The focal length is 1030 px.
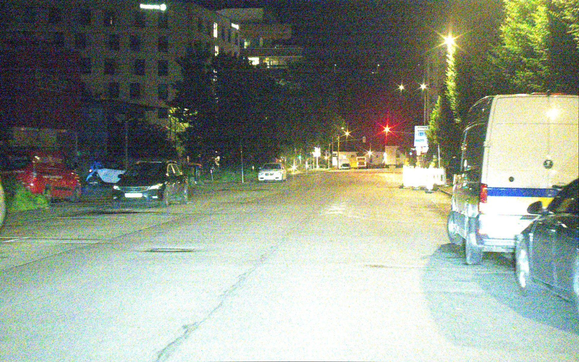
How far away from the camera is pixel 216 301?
36.7 feet

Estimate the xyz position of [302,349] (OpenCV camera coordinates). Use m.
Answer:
(0.13, 1.40, 8.45)

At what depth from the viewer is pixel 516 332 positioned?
956 centimetres

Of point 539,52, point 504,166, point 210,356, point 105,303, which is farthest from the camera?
point 539,52

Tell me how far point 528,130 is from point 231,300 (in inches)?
214

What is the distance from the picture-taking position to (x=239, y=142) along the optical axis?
7687 cm

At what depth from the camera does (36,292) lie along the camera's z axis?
12.0m

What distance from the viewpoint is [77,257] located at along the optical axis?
52.8 ft

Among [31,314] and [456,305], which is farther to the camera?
[456,305]

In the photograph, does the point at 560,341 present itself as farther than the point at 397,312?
No

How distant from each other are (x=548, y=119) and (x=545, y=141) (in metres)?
0.31

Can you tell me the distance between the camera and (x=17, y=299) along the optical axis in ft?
37.5

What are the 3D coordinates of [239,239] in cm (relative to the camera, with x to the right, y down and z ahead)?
(-92, 119, 1998)

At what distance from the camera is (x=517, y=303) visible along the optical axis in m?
11.6

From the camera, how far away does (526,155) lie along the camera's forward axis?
14.4 m

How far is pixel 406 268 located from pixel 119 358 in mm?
7656

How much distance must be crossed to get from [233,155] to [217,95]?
4.93m

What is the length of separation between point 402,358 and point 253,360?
1196 millimetres

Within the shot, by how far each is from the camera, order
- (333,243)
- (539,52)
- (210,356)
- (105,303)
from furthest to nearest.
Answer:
(539,52)
(333,243)
(105,303)
(210,356)

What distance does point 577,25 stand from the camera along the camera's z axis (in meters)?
26.8

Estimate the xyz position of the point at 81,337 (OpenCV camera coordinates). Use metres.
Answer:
(-1.78, 1.37, 8.93)

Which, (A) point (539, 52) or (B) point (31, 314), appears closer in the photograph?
(B) point (31, 314)

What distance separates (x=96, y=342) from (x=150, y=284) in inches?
160
